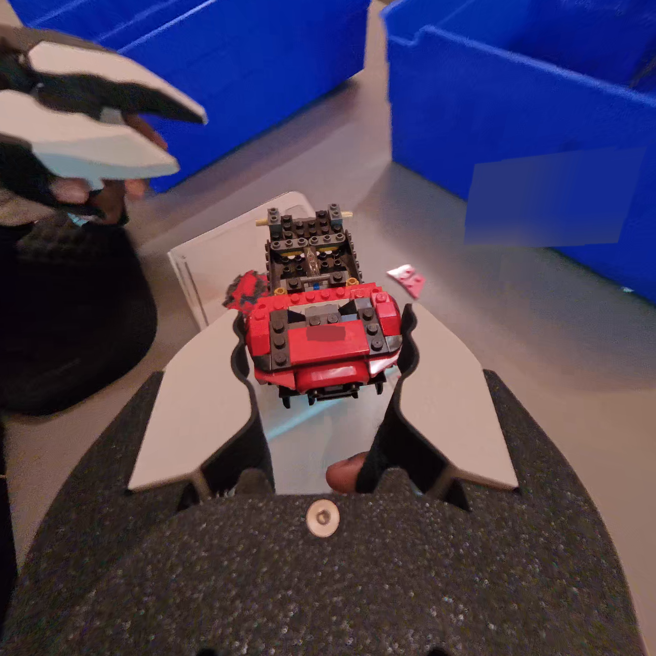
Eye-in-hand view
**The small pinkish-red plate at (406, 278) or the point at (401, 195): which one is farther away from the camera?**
The point at (401, 195) is further away.

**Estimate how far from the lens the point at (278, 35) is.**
9.2 inches from the camera.

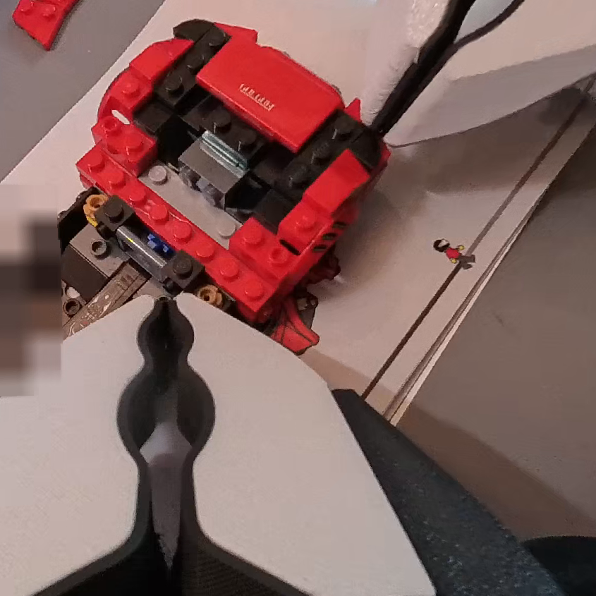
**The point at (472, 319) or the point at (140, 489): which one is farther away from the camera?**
The point at (472, 319) is further away.

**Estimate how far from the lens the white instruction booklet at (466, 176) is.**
7.0 inches from the camera.

